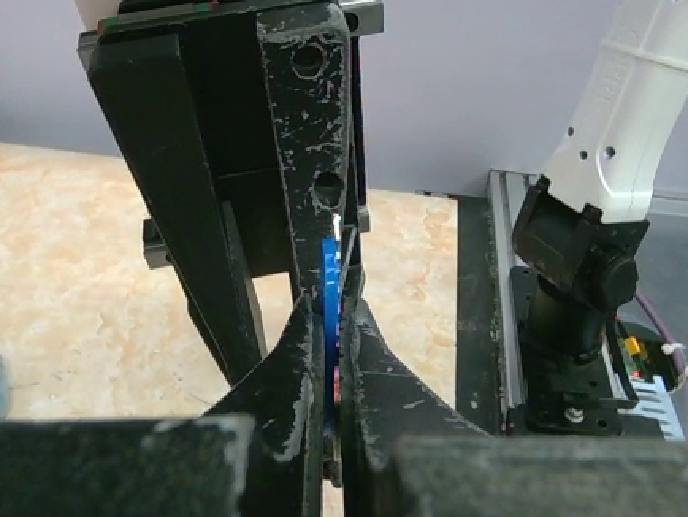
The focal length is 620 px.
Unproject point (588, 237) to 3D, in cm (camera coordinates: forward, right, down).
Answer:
(42.9, 16.9, -1.5)

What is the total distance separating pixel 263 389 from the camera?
9.3cm

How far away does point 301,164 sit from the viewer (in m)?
0.155

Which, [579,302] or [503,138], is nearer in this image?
[579,302]

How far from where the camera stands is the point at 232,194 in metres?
0.165

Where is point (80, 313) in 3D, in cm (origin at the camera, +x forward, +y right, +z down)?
(54.5, -23.4, 4.8)

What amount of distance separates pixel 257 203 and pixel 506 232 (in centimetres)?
56.0

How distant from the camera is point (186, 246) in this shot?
0.520ft

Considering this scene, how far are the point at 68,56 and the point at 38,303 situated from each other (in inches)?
15.75

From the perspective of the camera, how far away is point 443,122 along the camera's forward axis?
770 mm

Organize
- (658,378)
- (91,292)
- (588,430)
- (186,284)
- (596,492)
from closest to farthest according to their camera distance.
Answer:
(596,492), (186,284), (588,430), (658,378), (91,292)

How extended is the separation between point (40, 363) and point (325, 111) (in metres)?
0.436

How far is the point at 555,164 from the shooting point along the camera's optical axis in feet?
1.466

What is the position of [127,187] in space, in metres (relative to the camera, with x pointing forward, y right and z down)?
(0.721, -0.255, -0.083)

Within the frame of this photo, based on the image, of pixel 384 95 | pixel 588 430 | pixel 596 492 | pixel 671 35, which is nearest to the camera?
pixel 596 492

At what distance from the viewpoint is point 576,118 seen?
0.428 metres

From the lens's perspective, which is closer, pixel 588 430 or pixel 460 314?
pixel 588 430

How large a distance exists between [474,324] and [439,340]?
47mm

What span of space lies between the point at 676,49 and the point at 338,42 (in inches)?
12.51

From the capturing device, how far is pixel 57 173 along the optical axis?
74.0 cm

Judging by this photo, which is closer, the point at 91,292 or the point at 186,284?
the point at 186,284

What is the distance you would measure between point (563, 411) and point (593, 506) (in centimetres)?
47.7

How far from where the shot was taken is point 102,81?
0.452ft
